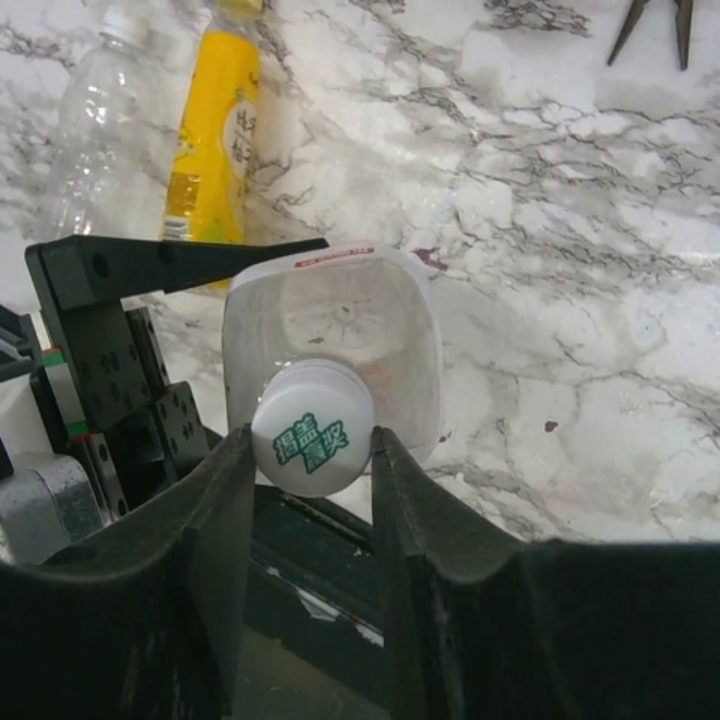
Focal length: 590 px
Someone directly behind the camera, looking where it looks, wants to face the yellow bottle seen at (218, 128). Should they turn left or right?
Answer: left
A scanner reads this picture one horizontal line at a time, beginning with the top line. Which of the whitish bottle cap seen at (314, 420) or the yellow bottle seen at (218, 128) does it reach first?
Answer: the yellow bottle
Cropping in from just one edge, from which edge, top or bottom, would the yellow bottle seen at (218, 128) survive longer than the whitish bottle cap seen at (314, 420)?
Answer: bottom
